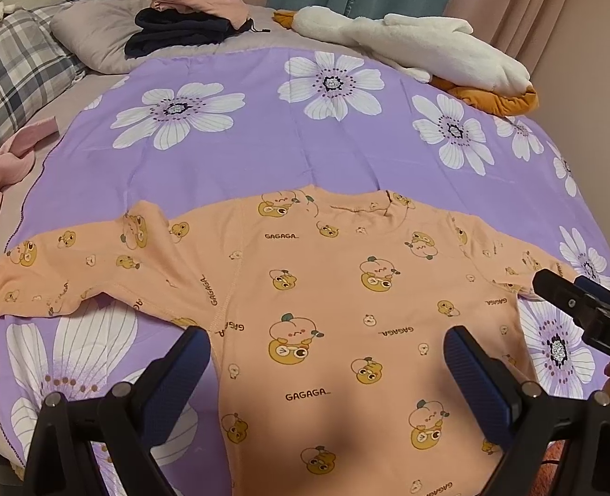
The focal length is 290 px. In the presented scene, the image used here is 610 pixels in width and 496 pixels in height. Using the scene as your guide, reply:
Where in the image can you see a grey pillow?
(96, 31)

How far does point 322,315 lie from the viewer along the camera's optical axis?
0.251 m

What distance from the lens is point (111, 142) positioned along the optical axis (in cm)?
35.3

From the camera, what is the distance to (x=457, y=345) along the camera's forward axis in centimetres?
9.5

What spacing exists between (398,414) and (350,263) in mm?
157

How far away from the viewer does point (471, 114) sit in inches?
23.71

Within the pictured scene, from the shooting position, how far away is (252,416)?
18.6cm

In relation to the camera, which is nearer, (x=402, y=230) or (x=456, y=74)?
(x=402, y=230)

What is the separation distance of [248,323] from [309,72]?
0.547m

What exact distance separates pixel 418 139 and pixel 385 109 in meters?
0.098

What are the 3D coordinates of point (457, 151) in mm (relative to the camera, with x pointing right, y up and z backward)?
(319, 206, -520)

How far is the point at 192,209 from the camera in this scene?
304mm

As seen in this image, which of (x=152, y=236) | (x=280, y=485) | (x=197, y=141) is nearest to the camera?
(x=280, y=485)

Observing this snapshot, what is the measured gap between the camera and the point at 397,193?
1.233 feet

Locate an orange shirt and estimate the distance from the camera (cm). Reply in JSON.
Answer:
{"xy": [330, 316], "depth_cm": 25.2}

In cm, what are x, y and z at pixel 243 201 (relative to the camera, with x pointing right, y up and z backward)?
(-7.0, 5.2, -31.7)

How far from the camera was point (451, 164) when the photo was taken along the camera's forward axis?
0.490 metres

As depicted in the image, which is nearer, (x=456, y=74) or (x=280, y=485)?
(x=280, y=485)

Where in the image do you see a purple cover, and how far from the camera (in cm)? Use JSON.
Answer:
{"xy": [260, 148], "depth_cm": 40.2}

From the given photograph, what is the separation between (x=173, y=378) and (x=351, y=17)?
1.489 m
